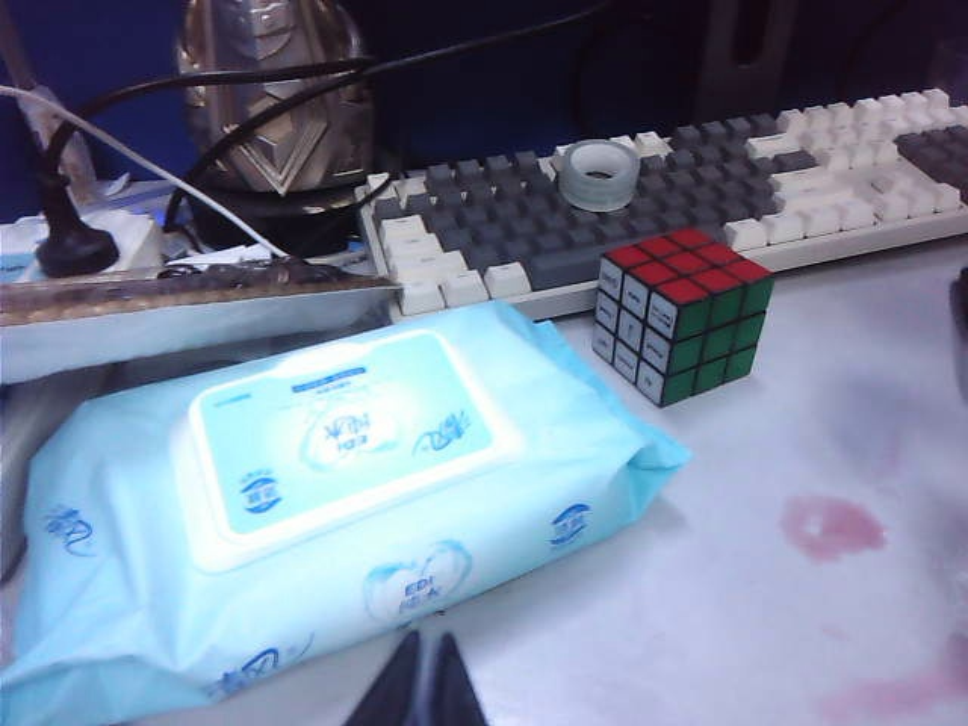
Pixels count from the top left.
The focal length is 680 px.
**Question:** Question for the scene: gripper goes 20 cm ahead in its facing direction — is the light-blue wipes packet located at (303, 499) still beyond it? (Y/N)
**Answer:** N

**Question:** find the forward offset of the cherry juice blotch located at (828, 528) from the fingertips along the gripper's pointing direction
Report lengths in centimetres. A rough figure will do. Just the number.
**Answer:** 14

**Question:** Determine the left-right offset of the light-blue wipes packet located at (303, 499) from the fingertips. Report lengths in centimetres. A rough figure will do. Just the number. Count right as positive.
**Answer:** -5

**Question:** Which way must you shift to be aligned with the cherry juice blotch located at (828, 528): left or right?
**Answer:** right

